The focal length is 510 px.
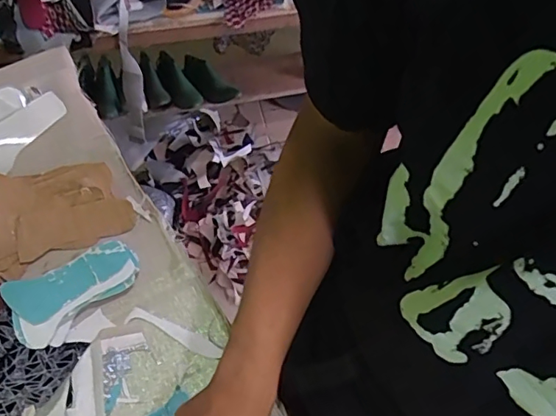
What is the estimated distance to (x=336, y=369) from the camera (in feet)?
1.468

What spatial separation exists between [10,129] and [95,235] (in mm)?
224

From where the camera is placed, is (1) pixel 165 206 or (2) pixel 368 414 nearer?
(2) pixel 368 414

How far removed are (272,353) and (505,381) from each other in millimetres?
184

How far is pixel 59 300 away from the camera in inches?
24.30

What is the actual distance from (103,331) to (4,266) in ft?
0.556

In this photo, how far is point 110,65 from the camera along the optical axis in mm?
1479

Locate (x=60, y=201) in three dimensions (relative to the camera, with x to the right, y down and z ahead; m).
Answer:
(-0.307, -0.009, 0.692)

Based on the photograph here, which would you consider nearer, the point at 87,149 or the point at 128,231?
the point at 128,231

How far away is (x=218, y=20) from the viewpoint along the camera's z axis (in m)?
1.186

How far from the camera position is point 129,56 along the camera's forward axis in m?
1.186

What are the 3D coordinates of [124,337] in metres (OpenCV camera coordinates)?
(-0.197, 0.166, 0.624)

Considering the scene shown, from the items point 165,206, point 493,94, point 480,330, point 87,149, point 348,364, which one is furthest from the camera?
point 165,206

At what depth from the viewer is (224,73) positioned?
1.658 m

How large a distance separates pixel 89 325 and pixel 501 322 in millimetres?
511

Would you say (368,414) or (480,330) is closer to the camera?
(480,330)

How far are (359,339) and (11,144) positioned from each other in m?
0.600

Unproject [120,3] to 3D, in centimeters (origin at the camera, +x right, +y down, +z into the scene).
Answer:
(-33.9, -43.0, 110.3)

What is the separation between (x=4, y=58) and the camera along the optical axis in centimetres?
107.3

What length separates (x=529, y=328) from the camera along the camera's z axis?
0.264 meters

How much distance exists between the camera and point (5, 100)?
75.8cm

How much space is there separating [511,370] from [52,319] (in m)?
0.516

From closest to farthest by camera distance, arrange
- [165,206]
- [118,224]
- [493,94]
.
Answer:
[493,94]
[118,224]
[165,206]
